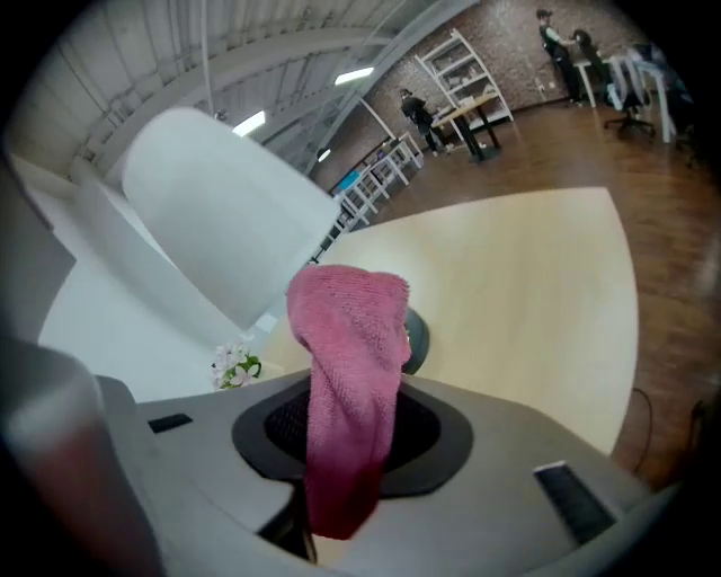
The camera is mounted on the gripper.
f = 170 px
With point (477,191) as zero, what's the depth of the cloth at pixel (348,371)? -1469 millimeters.
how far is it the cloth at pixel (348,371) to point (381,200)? 4213 millimeters.
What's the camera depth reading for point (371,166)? 3107 millimeters.
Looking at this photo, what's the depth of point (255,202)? 98 millimeters.
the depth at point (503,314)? 178 millimeters.
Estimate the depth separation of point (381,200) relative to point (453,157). 1242 millimeters.
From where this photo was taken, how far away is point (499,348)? 160 millimeters.
